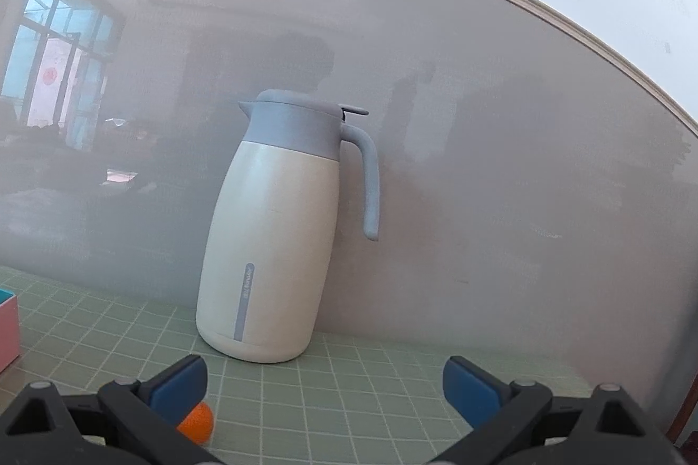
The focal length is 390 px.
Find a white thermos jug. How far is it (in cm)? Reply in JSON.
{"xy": [273, 246], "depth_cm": 34.9}
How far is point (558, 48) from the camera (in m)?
0.456
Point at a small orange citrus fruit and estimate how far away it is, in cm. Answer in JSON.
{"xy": [198, 423], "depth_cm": 22.8}
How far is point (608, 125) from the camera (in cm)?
49.5
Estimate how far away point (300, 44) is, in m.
0.420
